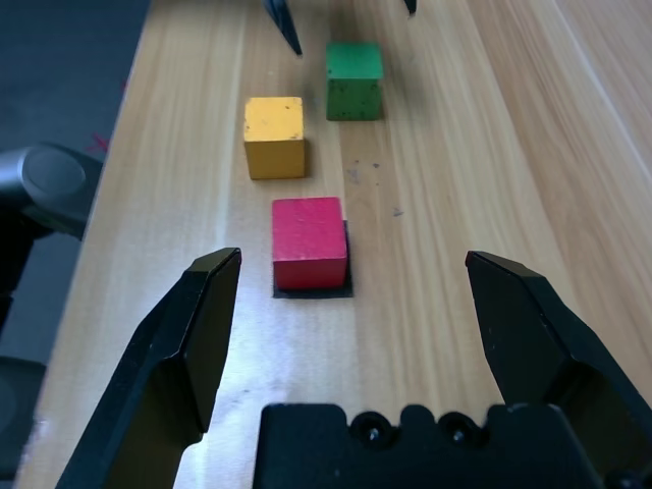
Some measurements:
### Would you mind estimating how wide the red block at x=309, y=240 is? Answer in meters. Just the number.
0.040

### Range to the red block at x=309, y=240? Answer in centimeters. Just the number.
21.9

